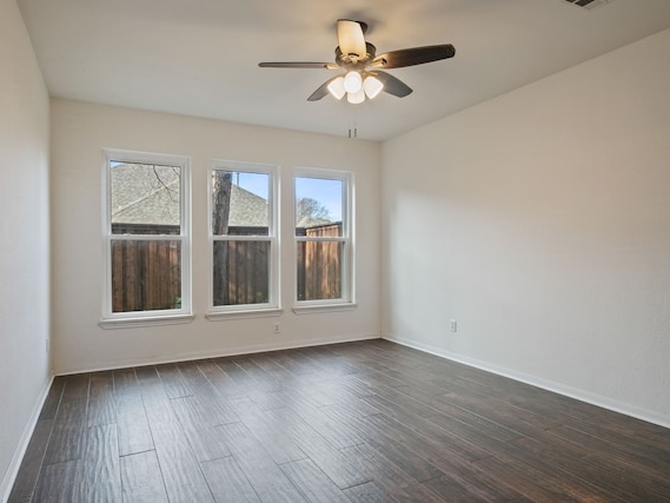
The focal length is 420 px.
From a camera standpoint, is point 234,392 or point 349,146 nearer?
point 234,392

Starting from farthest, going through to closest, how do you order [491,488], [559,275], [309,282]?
1. [309,282]
2. [559,275]
3. [491,488]

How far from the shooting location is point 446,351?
461 cm

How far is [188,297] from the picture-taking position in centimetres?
451

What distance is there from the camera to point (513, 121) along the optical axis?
12.8 feet

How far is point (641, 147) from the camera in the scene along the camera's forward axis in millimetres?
3011

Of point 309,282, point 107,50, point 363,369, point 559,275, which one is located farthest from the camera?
point 309,282

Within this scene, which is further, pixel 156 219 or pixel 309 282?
pixel 309 282

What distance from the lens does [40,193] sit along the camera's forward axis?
322 centimetres

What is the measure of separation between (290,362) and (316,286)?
1.21 meters

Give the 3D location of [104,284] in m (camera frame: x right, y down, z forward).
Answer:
(-2.30, 0.33, 4.12)

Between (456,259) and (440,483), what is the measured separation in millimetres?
2711

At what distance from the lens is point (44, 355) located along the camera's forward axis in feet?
11.0

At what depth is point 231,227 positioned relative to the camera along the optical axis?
483cm

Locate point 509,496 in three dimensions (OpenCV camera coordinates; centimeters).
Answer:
(83, 117, 203)

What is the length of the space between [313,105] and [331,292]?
7.81ft

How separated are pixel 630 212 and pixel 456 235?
1665 mm

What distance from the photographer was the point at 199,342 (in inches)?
178

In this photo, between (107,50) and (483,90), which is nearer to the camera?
(107,50)

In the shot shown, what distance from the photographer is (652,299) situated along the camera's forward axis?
2.95 metres

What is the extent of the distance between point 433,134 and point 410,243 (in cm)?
129

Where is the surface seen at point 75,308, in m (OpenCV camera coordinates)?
(-2.48, 0.54, 3.95)

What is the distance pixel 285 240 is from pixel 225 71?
2.15 m
